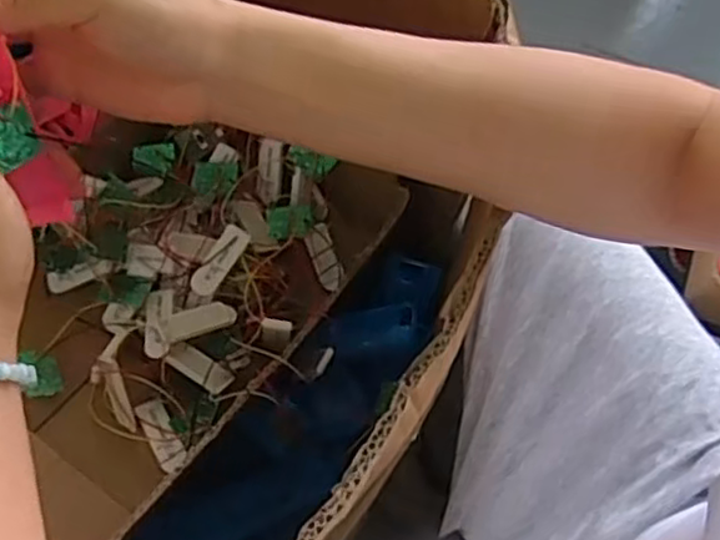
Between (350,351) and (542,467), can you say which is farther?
(350,351)

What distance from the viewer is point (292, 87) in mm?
353

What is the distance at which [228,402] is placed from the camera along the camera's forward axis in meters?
0.532

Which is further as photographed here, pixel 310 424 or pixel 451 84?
pixel 310 424

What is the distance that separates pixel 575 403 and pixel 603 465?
0.146 feet

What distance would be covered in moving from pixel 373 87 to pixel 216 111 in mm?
71

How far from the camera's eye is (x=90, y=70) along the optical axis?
34.8 centimetres

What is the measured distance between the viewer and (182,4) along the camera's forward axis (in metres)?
0.334

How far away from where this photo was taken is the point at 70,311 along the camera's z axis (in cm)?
59.9

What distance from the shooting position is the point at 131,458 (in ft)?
1.800

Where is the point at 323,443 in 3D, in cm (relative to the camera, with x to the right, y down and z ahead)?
(-2.7, 12.8, 59.5)

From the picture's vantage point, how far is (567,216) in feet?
1.294

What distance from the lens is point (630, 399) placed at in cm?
53.0

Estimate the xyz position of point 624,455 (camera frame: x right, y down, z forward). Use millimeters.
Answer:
(163, 116, 514)

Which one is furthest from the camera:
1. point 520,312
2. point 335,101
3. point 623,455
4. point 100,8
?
point 520,312

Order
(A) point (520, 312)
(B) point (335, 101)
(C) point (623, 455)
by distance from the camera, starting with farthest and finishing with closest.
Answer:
(A) point (520, 312), (C) point (623, 455), (B) point (335, 101)

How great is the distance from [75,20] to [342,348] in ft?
1.214

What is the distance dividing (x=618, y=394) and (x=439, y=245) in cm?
18.3

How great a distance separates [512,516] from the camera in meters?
0.513

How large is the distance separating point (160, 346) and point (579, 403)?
0.948 ft

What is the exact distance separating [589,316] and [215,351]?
26.5 cm

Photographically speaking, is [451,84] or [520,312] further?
[520,312]

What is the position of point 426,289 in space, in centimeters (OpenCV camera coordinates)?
(5.1, 1.6, 64.3)
